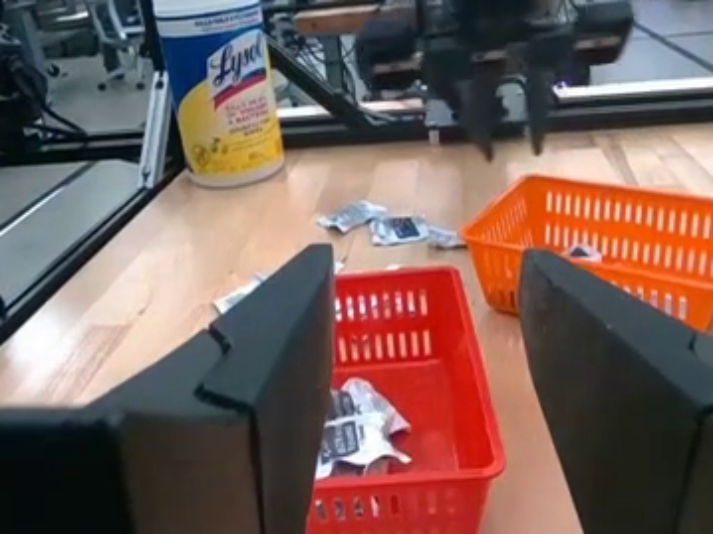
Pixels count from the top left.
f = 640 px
Prompt: What's the camera depth reading for the red basket at x=406, y=342 (millimetres)? No need to be exact.
Response: 381mm

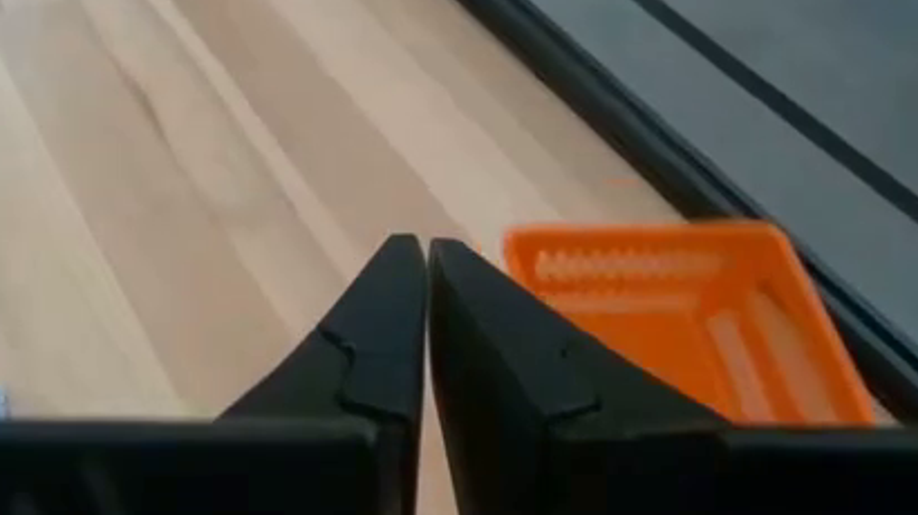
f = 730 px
Prompt: What's the camera depth reading for the orange basket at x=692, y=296 (millimetres)? No need to be exact.
Response: 295mm

